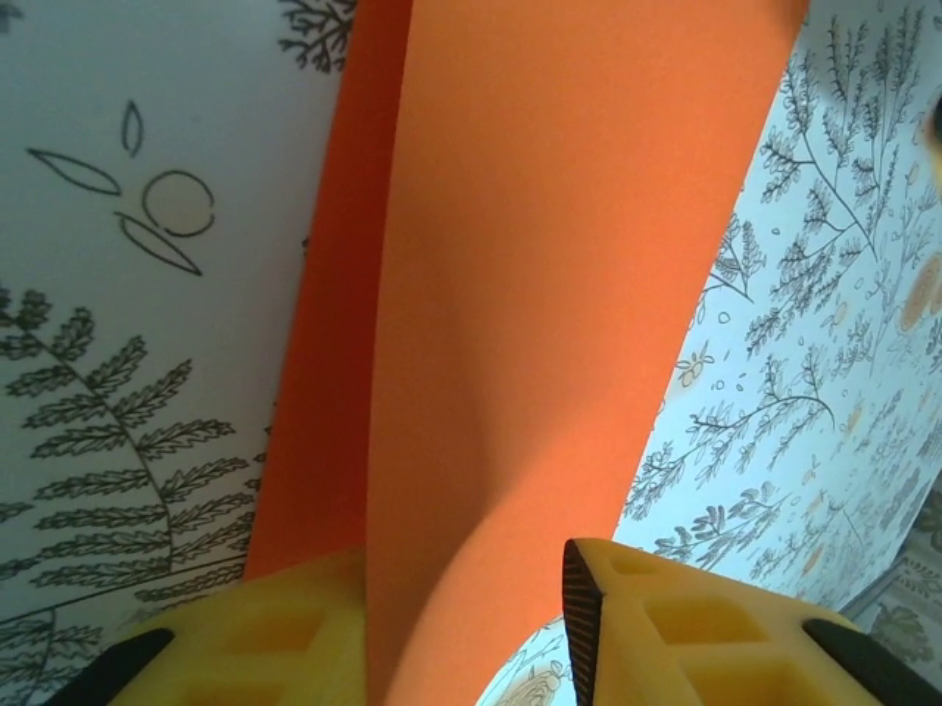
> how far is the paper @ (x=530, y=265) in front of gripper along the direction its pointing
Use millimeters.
23 mm
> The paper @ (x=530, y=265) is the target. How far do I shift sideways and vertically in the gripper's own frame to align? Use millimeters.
right by 7 mm, then up by 43 mm
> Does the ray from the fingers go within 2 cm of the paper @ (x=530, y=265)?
no
